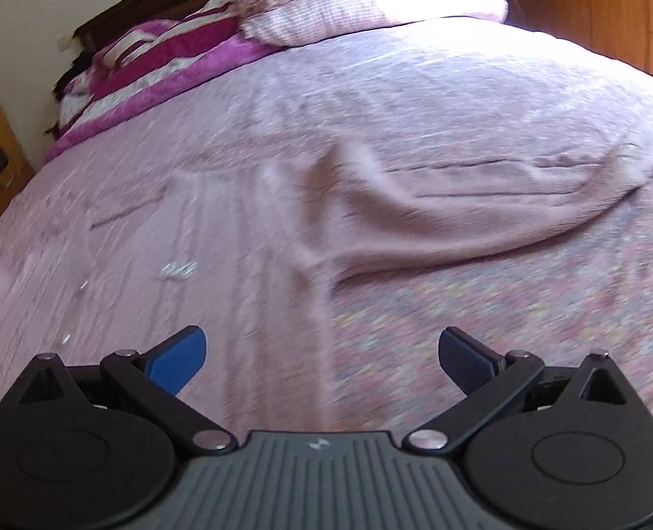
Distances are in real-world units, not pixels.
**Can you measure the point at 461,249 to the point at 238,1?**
~166.4 centimeters

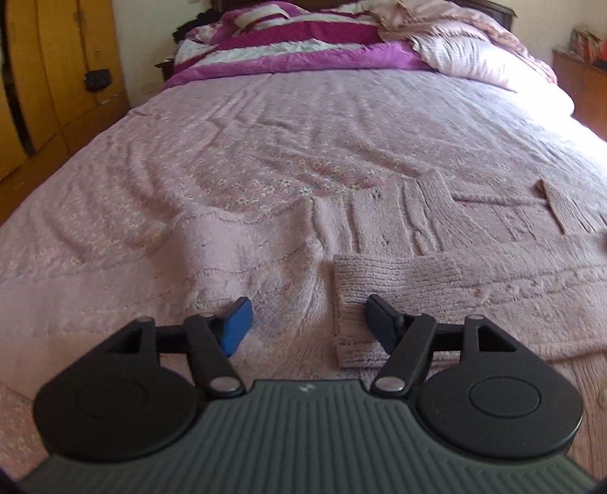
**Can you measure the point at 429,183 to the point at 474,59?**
~99.8 centimeters

